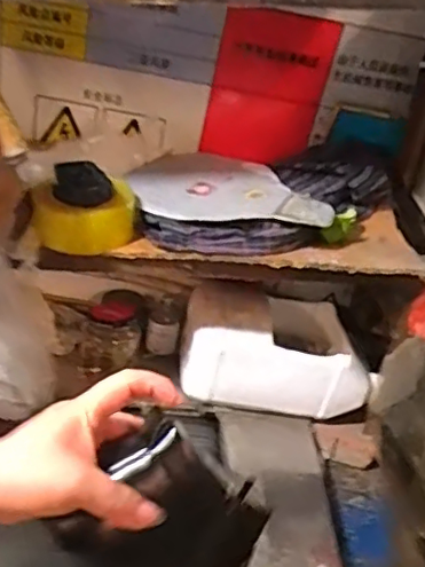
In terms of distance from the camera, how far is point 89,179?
2.740 feet

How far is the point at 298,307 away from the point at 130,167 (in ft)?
1.177

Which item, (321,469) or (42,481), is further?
(321,469)

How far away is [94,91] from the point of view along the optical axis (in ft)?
3.212

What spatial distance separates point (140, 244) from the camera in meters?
0.816

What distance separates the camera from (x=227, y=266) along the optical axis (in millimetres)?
819

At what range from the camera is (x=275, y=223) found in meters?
0.831

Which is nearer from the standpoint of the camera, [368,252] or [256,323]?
[368,252]

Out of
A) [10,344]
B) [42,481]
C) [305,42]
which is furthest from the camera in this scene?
[305,42]

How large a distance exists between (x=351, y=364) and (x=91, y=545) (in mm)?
620

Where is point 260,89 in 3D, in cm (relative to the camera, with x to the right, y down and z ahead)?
(6.2, -26.0, 99.2)

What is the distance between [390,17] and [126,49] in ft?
1.110

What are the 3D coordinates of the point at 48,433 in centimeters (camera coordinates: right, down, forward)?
(-10.3, 9.4, 40.3)

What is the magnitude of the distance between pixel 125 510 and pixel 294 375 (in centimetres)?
59.8

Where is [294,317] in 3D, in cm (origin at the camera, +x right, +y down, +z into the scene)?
(13.2, 6.2, 111.5)

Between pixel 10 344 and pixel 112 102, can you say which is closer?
pixel 10 344

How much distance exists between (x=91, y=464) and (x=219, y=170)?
60.5cm

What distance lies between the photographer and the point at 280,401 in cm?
97.9

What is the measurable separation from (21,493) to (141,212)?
520mm

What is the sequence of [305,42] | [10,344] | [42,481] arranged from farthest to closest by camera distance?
[305,42] → [10,344] → [42,481]

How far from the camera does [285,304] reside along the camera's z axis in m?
1.109

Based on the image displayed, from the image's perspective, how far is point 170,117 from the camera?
101.3 centimetres

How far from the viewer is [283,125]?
100.9 cm
